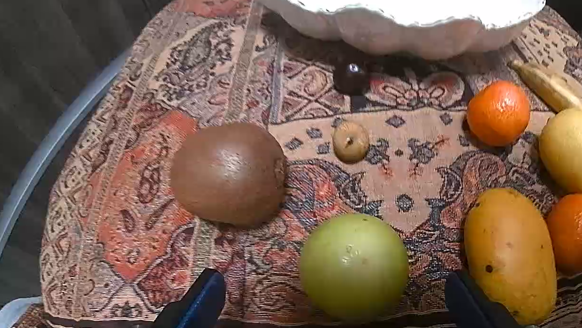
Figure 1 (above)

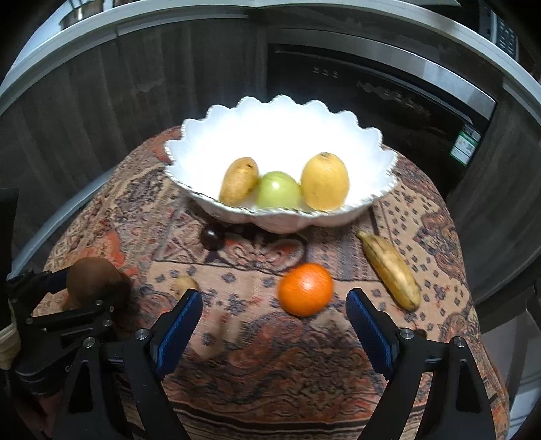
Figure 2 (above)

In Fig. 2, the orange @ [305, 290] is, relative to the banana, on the left.
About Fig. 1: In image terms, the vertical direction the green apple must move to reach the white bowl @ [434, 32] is up.
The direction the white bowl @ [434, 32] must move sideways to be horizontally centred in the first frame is left.
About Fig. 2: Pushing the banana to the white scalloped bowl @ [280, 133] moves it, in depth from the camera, farther
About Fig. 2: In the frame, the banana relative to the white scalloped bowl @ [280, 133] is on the right.
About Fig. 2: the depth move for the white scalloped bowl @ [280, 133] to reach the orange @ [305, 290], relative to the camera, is closer
